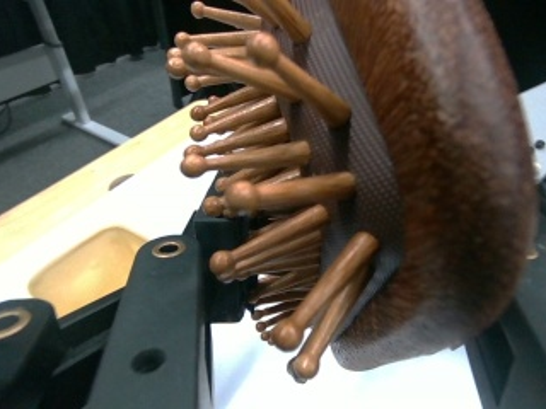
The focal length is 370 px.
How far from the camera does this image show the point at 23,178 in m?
1.542

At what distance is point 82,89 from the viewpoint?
2.101 metres

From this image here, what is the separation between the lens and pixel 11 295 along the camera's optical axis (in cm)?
36.7

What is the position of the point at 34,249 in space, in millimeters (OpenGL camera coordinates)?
(-253, -48, -410)

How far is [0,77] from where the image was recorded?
4.864ft

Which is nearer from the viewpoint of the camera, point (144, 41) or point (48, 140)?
point (48, 140)

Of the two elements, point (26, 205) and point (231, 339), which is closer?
point (231, 339)

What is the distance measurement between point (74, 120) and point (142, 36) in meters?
0.783

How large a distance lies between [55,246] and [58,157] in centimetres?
143.1

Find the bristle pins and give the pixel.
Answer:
(277, 196)

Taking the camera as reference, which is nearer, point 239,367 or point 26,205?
point 239,367

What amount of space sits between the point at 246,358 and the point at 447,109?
0.308m

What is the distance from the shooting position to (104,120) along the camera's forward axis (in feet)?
6.080

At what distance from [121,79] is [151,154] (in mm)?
1898

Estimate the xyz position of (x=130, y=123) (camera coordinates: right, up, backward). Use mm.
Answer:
(-682, 391, -1827)

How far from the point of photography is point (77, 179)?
0.521 metres

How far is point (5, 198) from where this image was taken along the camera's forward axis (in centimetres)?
145.0

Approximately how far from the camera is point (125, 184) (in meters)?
0.488
